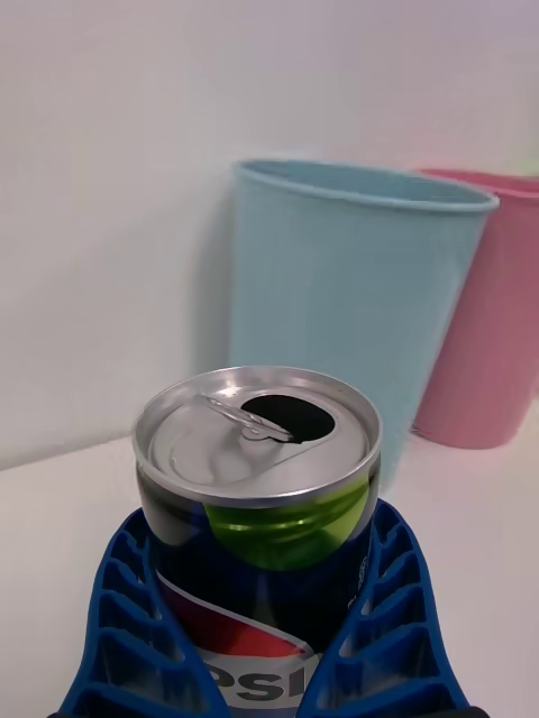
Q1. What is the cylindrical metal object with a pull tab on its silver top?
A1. It is an opened drink can.

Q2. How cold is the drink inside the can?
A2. The photo can't show the drink's temperature, so I can't tell.

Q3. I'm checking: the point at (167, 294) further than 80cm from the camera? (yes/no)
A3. no

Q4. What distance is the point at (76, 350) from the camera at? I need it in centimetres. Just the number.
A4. 32.6

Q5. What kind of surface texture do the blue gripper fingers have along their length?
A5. They have a row of slanted ribs with hollow gaps between them.

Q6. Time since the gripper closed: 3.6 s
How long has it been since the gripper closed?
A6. 3.6 seconds

